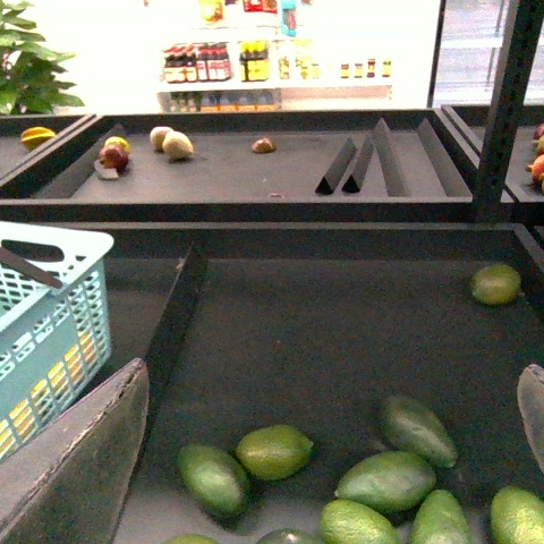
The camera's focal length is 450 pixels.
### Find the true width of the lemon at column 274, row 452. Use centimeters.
Roughly 6.9 centimeters.

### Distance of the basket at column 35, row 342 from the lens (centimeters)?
Looks like 47.9 centimeters.

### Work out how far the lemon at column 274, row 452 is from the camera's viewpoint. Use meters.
Its depth is about 0.492 meters.

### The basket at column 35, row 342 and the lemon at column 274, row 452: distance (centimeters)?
Roughly 28.3 centimeters in a straight line.

